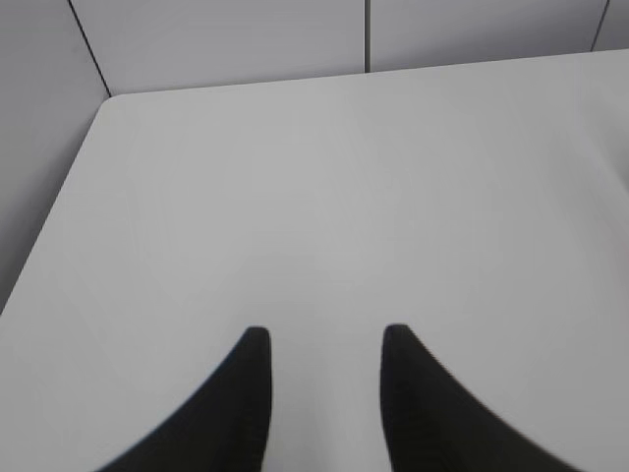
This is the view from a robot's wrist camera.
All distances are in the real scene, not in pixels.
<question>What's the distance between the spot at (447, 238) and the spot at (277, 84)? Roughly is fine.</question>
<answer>Looks like 0.32 meters.</answer>
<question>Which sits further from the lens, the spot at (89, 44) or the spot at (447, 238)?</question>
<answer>The spot at (89, 44), I'd say.</answer>
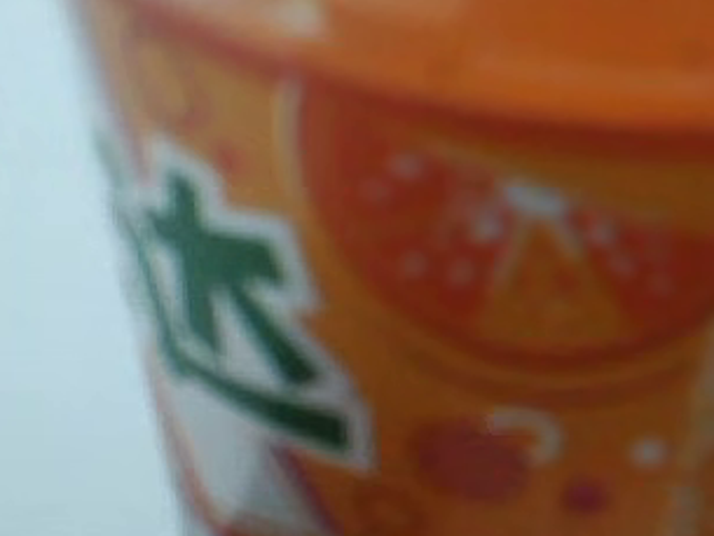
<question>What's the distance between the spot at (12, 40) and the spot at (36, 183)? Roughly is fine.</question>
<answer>Looks like 0.06 meters.</answer>
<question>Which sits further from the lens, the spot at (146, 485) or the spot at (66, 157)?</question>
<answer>The spot at (66, 157), I'd say.</answer>
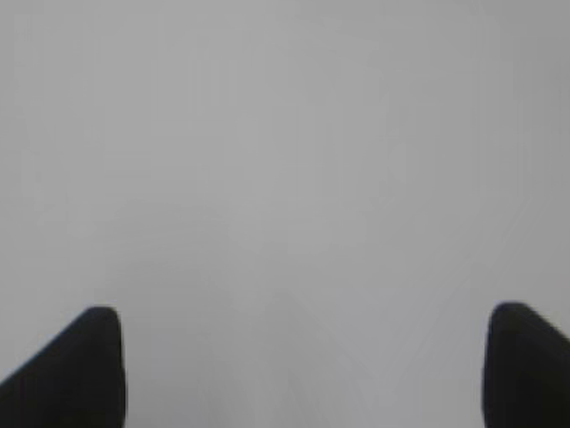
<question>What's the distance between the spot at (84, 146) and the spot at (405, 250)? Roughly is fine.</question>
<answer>Looks like 0.21 meters.</answer>
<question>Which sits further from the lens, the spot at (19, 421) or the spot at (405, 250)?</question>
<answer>The spot at (405, 250), I'd say.</answer>
